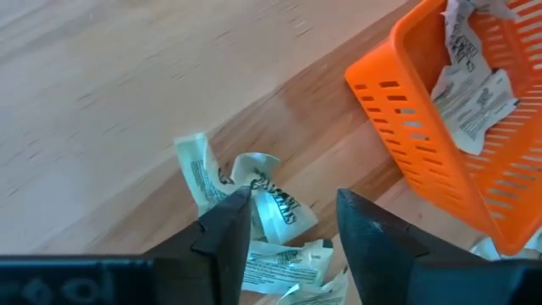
Looking down the gripper's axis, the fingertips are behind the stray packet at x=283, y=266 by 2.0 centimeters.
With respect to the gripper tips, the lateral displacement of the orange tray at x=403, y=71 is 3.7 centimeters to the right.
To center the stray packet at x=283, y=266 on the tool axis, the gripper moves 0.5 centimeters to the left and 5.0 centimeters down.
In the pointing direction, the distance still to close between the jaws and the orange tray is 0.7 centimeters.
